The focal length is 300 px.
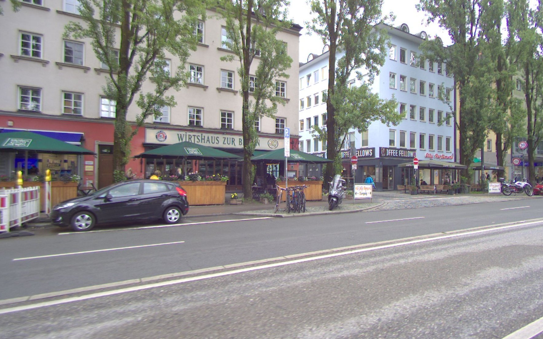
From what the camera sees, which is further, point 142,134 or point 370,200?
point 142,134

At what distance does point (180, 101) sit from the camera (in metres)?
21.4

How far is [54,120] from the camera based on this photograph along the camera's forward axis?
1801cm

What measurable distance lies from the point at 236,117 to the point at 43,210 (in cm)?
1402

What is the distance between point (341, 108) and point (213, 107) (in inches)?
366

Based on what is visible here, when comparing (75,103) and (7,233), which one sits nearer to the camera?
(7,233)

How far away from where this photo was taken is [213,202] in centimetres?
1555

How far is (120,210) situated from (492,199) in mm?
20603

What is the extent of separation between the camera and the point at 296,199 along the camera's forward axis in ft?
41.6

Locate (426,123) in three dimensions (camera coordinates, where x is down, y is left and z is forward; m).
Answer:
(-5.10, -17.97, 34.61)

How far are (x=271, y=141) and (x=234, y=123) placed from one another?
349 cm

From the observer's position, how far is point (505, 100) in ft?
97.5

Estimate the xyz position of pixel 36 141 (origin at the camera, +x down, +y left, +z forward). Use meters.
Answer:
(-1.06, 9.30, 12.37)

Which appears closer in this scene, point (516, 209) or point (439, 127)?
point (516, 209)

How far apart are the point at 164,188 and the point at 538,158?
6124cm

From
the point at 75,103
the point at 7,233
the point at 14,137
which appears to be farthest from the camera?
the point at 75,103

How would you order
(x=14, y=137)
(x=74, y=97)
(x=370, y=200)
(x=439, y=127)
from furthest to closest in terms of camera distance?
1. (x=439, y=127)
2. (x=74, y=97)
3. (x=370, y=200)
4. (x=14, y=137)

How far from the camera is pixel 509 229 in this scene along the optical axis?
293 inches

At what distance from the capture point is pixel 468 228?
7530 millimetres

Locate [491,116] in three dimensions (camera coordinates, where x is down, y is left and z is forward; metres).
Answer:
(-4.39, -18.80, 25.25)

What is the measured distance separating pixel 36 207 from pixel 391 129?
99.5 ft

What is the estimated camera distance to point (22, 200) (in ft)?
30.4

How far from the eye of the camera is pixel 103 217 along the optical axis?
925 cm
